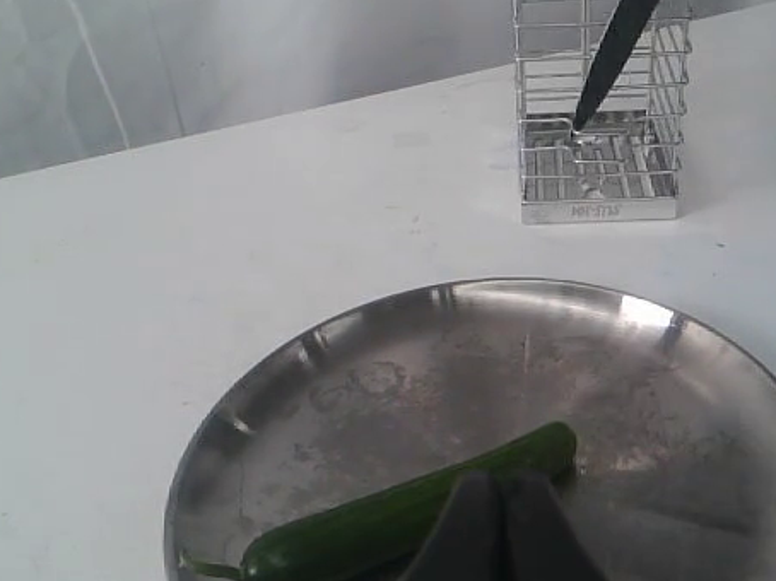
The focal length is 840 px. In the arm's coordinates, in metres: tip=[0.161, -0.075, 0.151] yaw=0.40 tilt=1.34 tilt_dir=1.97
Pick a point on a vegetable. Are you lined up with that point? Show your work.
Vegetable: at (320, 549)
Going straight down, the gripper lands: below the image
Error right in the image ≈ -0.065 m
Error up in the image ≈ 0.119 m
Image right, in the arm's axes = (cos(yaw), sin(yaw)) = (cos(0.40), sin(0.40)) = (0.921, 0.389)
Image up, in the arm's axes = (-sin(yaw), cos(yaw)) = (-0.389, 0.921)
Move = error right × image right + error up × image up = -0.065 × (0.921, 0.389) + 0.119 × (-0.389, 0.921) = (-0.106, 0.084) m
Goal = tip + move = (0.161, -0.075) + (-0.106, 0.084) = (0.055, 0.009) m
Distance to move = √((-0.106)² + 0.084²) = 0.135 m
Lined up (within 0.02 m)? 0.135 ≥ 0.02, so no
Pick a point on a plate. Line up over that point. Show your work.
Plate: at (696, 498)
Going straight down, the gripper lands: below the image
Error right in the image ≈ 0.075 m
Error up in the image ≈ 0.149 m
Image right, in the arm's axes = (cos(yaw), sin(yaw)) = (cos(0.40), sin(0.40)) = (0.921, 0.389)
Image up, in the arm's axes = (-sin(yaw), cos(yaw)) = (-0.389, 0.921)
Move = error right × image right + error up × image up = 0.075 × (0.921, 0.389) + 0.149 × (-0.389, 0.921) = (0.011, 0.166) m
Goal = tip + move = (0.161, -0.075) + (0.011, 0.166) = (0.172, 0.091) m
Distance to move = √(0.011² + 0.166²) = 0.166 m
Lined up to begin with (within 0.02 m)? 0.166 ≥ 0.02, so no
